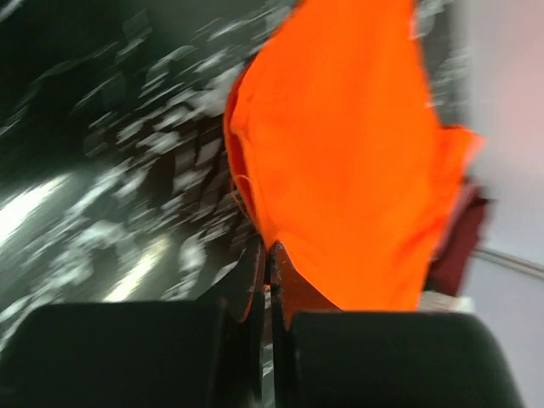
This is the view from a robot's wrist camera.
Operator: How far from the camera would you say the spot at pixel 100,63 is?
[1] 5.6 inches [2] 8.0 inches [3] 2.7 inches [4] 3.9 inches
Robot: 2
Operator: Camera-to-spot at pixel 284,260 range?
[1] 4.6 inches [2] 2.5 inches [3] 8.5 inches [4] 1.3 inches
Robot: 1
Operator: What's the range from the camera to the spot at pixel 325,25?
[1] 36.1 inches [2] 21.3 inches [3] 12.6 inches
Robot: 3
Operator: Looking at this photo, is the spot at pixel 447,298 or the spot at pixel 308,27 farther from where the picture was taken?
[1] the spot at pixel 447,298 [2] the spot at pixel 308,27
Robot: 1
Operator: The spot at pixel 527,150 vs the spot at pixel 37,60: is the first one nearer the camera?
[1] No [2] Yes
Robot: 1
